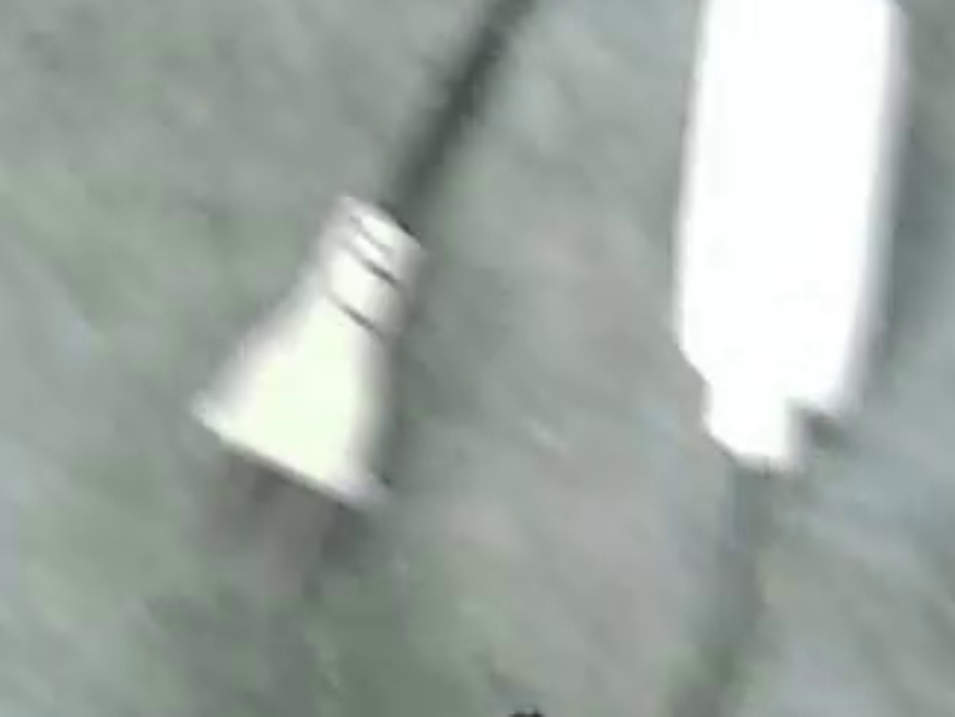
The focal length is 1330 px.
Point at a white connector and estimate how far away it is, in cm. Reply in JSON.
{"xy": [797, 110], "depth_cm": 18.1}
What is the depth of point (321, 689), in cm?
20.6
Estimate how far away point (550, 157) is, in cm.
20.3
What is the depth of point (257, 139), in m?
0.216
